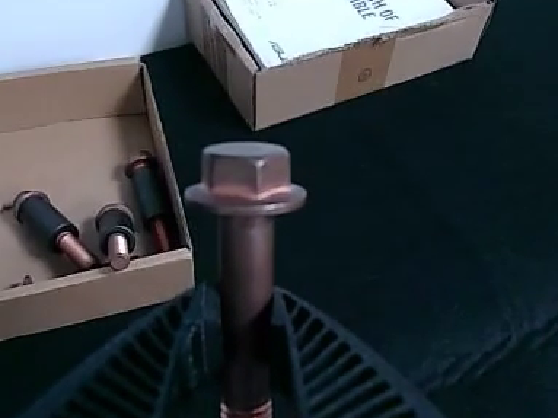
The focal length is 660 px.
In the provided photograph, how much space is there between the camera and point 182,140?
1.276 ft

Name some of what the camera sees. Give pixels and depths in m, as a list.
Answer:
- white printed booklet [321, 2]: 0.428 m
- copper-coloured hex-head metal bolt [245, 182]: 0.119 m
- black cloth-covered table [554, 229]: 0.385 m

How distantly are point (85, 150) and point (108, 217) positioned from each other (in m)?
0.060

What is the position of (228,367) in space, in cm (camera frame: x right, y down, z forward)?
(-1.0, 3.0, 12.5)

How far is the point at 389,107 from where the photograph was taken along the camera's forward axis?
16.57 inches

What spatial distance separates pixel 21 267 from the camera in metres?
0.327

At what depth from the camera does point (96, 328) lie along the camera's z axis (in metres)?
0.315

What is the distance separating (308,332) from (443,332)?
24.5 centimetres

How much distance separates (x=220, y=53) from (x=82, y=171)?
0.367ft

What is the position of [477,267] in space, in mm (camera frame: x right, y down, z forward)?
(108, 32, 362)

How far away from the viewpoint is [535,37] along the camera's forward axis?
48.2cm

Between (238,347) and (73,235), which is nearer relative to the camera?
(238,347)

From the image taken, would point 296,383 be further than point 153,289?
No

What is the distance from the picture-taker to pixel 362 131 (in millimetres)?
406

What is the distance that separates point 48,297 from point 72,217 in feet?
0.212

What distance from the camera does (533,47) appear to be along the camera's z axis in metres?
0.475

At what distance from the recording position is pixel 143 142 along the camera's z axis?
0.383 m

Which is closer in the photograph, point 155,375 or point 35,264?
point 155,375
